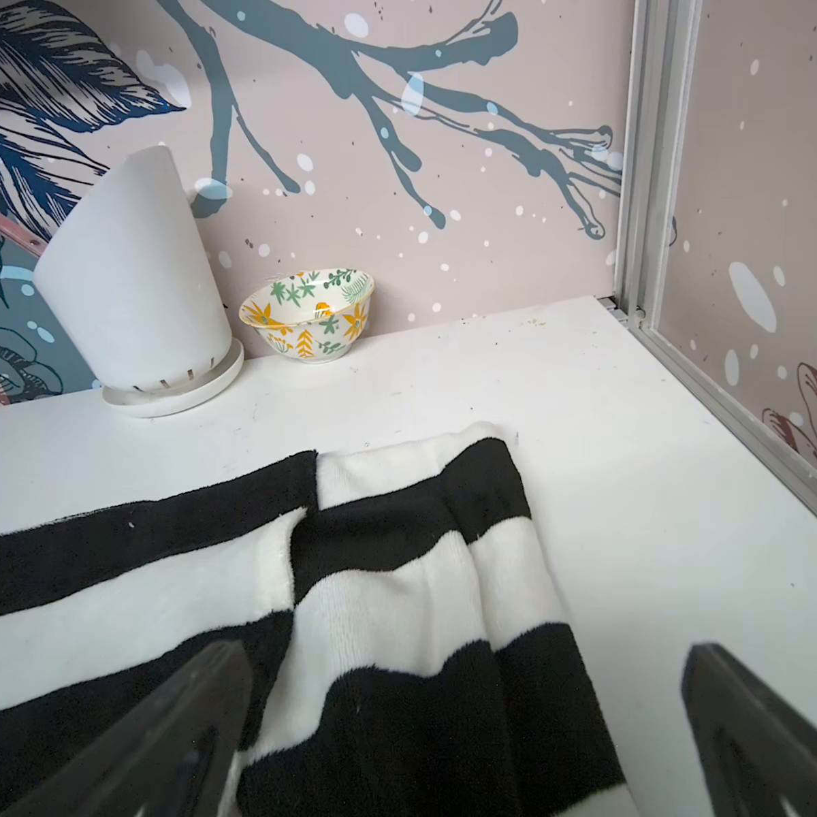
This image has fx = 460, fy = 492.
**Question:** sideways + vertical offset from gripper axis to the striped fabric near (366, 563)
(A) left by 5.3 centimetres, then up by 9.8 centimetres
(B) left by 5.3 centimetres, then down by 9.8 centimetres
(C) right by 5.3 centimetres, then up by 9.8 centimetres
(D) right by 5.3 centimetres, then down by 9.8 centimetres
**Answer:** (B) left by 5.3 centimetres, then down by 9.8 centimetres

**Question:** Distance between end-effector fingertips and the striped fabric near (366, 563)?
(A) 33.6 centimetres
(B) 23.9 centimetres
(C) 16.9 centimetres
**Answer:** (C) 16.9 centimetres

